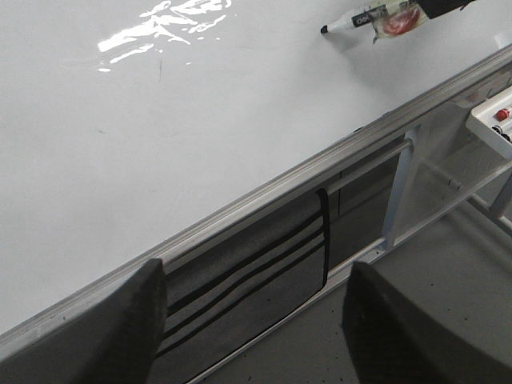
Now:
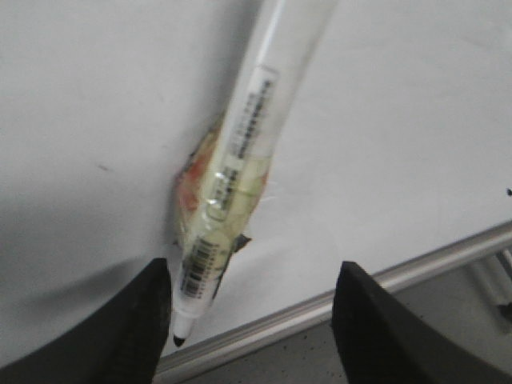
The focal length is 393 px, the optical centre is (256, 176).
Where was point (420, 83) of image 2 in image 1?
[230, 68]
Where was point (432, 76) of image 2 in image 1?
[234, 63]
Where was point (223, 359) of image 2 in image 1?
[193, 247]
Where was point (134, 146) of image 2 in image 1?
[107, 119]
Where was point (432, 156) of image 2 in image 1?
[261, 103]
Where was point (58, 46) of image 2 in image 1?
[70, 84]
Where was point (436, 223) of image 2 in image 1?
[292, 144]
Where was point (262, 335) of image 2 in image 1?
[212, 229]
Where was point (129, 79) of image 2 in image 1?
[98, 91]
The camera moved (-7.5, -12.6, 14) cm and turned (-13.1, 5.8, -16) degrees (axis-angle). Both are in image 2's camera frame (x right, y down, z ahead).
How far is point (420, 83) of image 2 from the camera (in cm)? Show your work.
In image 1: (230, 68)
Lens distortion: small
Without the rotation = (230, 68) rotated by (13.1, -5.8, 16) degrees = (233, -47)
Shift in x = 233 - 420 = -187 px
Pixels from centre = 233 - 256 = -23 px
Depth = (focal length * move right - pixels from centre * move ahead) / shift = (393 * (-7.5) - (-23) * 14) / (-187) = (-2947.5 - (-322)) / (-187) = -2625.5 / (-187) = 14.0 cm
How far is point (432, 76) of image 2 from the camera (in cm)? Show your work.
In image 1: (234, 63)
Lens distortion: small
Without the rotation = (234, 63) rotated by (13.1, -5.8, 16) degrees = (239, -51)
Shift in x = 239 - 432 = -193 px
Pixels from centre = 239 - 256 = -17 px
Depth = (focal length * move right - pixels from centre * move ahead) / shift = (393 * (-7.5) - (-17) * 14) / (-193) = (-2947.5 - (-238)) / (-193) = -2709.5 / (-193) = 14.0 cm
